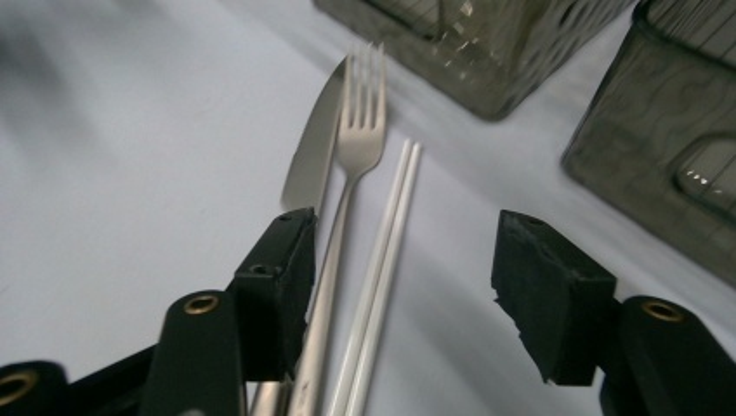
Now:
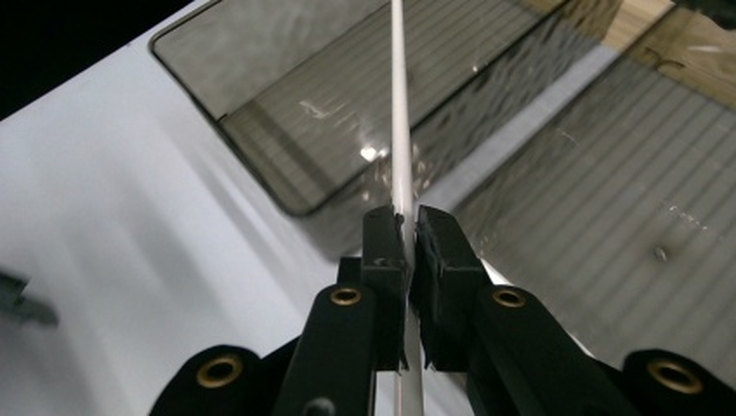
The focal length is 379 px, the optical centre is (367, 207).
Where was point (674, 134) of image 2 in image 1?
out of view
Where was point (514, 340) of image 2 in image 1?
on the gripper
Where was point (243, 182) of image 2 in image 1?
out of view
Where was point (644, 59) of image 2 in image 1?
out of view
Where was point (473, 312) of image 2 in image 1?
on the gripper
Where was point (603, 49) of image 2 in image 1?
out of view
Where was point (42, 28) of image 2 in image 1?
out of view
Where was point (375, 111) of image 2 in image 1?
out of view
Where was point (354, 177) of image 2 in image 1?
out of view
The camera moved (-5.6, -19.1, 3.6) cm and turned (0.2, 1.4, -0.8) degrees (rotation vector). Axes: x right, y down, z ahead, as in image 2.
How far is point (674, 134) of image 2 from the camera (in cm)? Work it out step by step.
Same point in image 1: out of view, so can't triangulate
Estimated depth ≈ 23.0 cm
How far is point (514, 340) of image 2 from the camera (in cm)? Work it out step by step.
Same point in image 1: it moves with the camera, so can't triangulate
Estimated depth ≈ 5.8 cm
